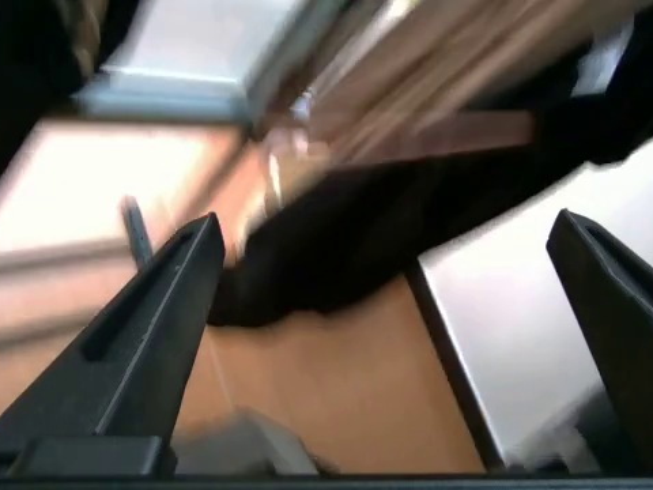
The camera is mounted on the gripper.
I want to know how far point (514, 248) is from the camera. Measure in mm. About 1377 mm from the camera.
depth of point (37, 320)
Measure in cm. The depth is 103 cm.
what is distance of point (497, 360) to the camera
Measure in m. The depth is 1.51 m.
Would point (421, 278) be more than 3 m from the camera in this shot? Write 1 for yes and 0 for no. 0
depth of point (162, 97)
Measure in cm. Somewhere near 135 cm.
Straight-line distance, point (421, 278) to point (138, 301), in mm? About 1620 mm.
